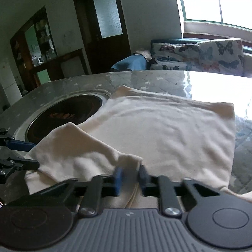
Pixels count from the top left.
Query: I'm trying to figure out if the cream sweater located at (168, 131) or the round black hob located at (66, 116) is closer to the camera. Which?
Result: the cream sweater
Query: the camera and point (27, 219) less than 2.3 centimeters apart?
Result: no
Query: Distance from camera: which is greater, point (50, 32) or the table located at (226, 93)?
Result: point (50, 32)
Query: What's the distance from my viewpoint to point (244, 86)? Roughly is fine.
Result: approx. 33 centimeters
